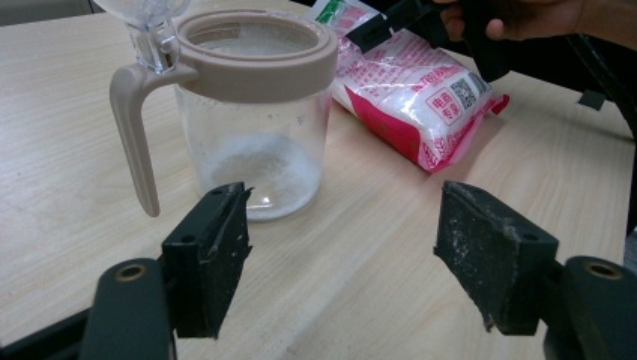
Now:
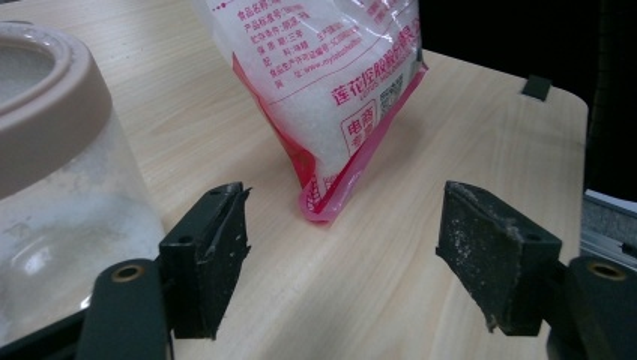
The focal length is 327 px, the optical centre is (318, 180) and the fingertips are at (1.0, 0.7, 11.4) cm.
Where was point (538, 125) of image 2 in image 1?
[593, 127]
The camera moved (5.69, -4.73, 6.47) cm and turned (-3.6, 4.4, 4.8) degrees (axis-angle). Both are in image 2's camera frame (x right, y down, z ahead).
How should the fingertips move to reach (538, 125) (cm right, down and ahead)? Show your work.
Match in image 1: (593, 127)
Lens distortion: small
Without the rotation = (593, 127) rotated by (3.6, -4.4, -4.8) degrees = (550, 88)
Parallax in y = 88 - 125 = -37 px
Pixels from centre = 88 - 180 = -92 px
Depth = (focal length · move down - pixels from centre · move ahead) / parallax = (327 · (-4.73) - (-92) · 6.47) / (-37) = (-1546.71 - (-595.24)) / (-37) = -951.47 / (-37) = 25.7 cm
Right of the camera ≈ 17.4 cm
Down from the camera ≈ -4.4 cm
From the fingertips = (right, down, depth) - fingertips = (17.4, -4.4, 25.7) - (1.0, 0.7, 11.4) = (16.4, -5.1, 14.3) cm
Would the fingertips close on that exact spot? no
